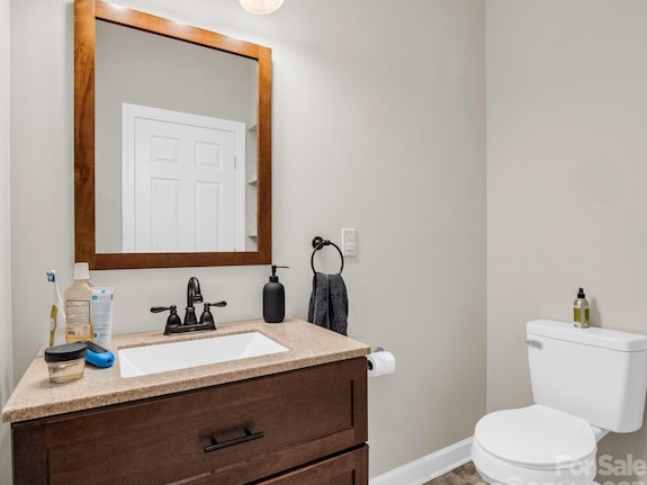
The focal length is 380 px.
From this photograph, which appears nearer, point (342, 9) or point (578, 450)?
point (578, 450)

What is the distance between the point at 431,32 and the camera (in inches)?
79.2

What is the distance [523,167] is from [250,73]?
150 centimetres

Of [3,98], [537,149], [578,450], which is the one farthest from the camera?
[537,149]

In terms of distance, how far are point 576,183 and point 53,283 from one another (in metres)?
2.17

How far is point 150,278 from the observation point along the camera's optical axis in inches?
49.9

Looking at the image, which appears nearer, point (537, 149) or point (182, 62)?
point (182, 62)

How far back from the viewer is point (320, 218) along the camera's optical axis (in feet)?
5.36

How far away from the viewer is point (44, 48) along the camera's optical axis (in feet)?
3.71

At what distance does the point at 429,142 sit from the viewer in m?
2.00

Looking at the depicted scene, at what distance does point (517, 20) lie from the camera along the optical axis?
2.12 m

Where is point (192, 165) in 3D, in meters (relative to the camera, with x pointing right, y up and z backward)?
(-0.47, 0.27, -1.36)

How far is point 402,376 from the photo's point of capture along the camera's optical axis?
1875 mm

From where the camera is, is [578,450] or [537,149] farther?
[537,149]

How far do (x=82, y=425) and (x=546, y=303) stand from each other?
2.01m

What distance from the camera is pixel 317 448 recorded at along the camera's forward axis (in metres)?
1.01

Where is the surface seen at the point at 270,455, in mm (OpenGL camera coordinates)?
(-132, -528, -927)

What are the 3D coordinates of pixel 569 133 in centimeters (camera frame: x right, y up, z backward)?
(119, 53, -189)

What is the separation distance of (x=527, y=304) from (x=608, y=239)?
0.50 metres

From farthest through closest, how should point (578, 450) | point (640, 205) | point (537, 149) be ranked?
1. point (537, 149)
2. point (640, 205)
3. point (578, 450)

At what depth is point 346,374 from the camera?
1069 millimetres

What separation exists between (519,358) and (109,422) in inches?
78.9

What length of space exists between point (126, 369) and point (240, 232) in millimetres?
630
